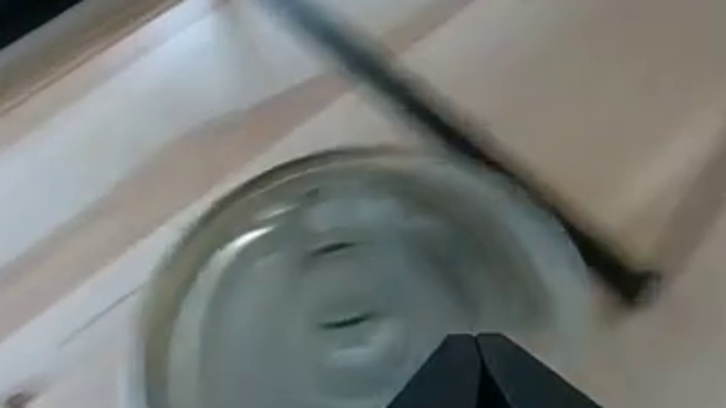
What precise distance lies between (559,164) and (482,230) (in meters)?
0.037

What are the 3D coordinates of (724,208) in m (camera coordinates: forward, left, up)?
(0.187, -0.100, -0.001)

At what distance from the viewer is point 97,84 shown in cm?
23.4

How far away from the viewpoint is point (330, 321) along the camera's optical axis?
174mm

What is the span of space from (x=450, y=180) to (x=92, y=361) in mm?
104

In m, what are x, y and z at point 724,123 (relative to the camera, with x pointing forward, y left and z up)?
(0.201, -0.106, 0.024)

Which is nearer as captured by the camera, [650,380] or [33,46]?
[650,380]

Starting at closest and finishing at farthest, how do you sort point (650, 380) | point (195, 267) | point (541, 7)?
1. point (650, 380)
2. point (195, 267)
3. point (541, 7)

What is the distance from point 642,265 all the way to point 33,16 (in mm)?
210

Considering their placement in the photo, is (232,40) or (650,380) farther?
(232,40)

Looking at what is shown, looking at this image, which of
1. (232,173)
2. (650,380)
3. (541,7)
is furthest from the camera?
(541,7)

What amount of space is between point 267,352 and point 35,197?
0.092 metres

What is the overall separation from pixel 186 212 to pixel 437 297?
78 millimetres

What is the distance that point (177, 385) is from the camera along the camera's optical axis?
170 millimetres

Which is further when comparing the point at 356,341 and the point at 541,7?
the point at 541,7

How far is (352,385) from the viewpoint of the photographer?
0.166 m

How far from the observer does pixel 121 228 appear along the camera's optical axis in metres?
0.206

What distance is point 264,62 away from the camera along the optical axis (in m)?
0.231

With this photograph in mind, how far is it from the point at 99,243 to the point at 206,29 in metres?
0.081

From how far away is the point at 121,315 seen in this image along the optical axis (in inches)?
7.54

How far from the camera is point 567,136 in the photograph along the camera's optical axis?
8.06 inches

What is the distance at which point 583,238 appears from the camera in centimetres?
18.7

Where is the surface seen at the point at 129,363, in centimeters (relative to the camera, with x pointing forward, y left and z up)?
(18.4, 5.9, -4.1)
